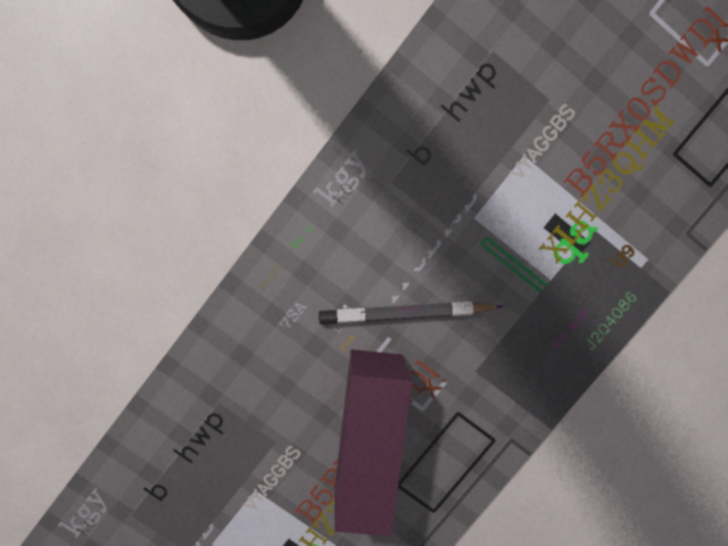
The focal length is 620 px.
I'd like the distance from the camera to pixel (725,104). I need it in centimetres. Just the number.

40

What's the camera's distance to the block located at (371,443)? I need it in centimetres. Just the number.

37

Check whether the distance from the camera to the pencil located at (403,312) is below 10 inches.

No

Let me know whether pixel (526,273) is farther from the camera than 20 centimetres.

Yes

